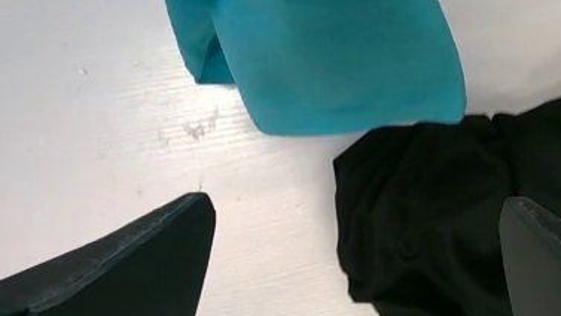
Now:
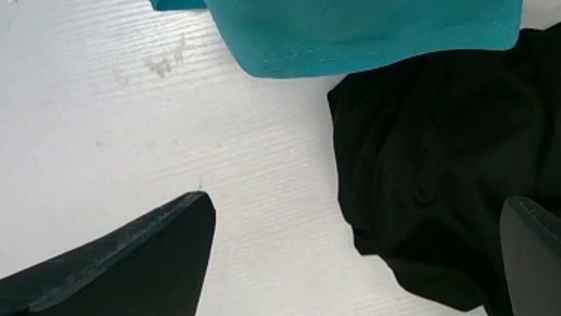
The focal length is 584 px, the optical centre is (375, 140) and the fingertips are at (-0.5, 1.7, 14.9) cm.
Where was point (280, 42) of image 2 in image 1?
[286, 109]
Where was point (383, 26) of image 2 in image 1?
[359, 99]
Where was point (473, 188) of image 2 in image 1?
[449, 244]
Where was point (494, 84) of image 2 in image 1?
[469, 156]
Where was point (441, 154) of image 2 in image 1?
[423, 213]
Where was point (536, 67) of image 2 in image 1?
[506, 144]
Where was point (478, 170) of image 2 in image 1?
[454, 229]
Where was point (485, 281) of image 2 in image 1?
out of view
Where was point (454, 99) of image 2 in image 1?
[436, 167]
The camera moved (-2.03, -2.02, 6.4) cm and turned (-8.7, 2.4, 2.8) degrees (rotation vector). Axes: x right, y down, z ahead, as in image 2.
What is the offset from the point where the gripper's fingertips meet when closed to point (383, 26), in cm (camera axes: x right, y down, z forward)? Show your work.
Same point in image 1: (359, 99)
Lens distortion: small
Without the rotation = (359, 99) rotated by (8.7, -2.4, -2.8) degrees = (330, 10)
Parallax in x = 330 - 383 = -53 px
Pixels from centre = 330 - 375 = -45 px
Depth = (focal length × move right - pixels from centre × move ahead) / parallax = (584 × (-2.03) - (-45) × 6.4) / (-53) = (-1185.52 - (-288)) / (-53) = -897.52 / (-53) = 16.9 cm
Right of the camera = (x - centre x) × depth / focal length = (383 - 375) × 16.9 / 584 = 0.2 cm
Down from the camera = (y - centre y) × depth / focal length = (26 - 140) × 16.9 / 584 = -3.3 cm
From the fingertips = (right, down, depth) - fingertips = (0.2, -3.3, 16.9) - (-0.5, 1.7, 14.9) = (0.7, -5.0, 2.0) cm
Would closing now pinch that exact spot? no
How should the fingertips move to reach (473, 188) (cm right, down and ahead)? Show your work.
Same point in image 1: (449, 244)
Lens distortion: small
Without the rotation = (449, 244) rotated by (8.7, -2.4, -2.8) degrees = (426, 151)
Parallax in x = 426 - 473 = -47 px
Pixels from centre = 426 - 375 = 51 px
Depth = (focal length × move right - pixels from centre × move ahead) / parallax = (584 × (-2.03) - 51 × 6.4) / (-47) = (-1185.52 - 326.4) / (-47) = -1511.92 / (-47) = 32.2 cm
Right of the camera = (x - centre x) × depth / focal length = (473 - 375) × 32.2 / 584 = 5.4 cm
Down from the camera = (y - centre y) × depth / focal length = (188 - 140) × 32.2 / 584 = 2.6 cm
From the fingertips = (right, down, depth) - fingertips = (5.4, 2.6, 32.2) - (-0.5, 1.7, 14.9) = (5.9, 0.9, 17.3) cm
Would closing now pinch that exact spot? no
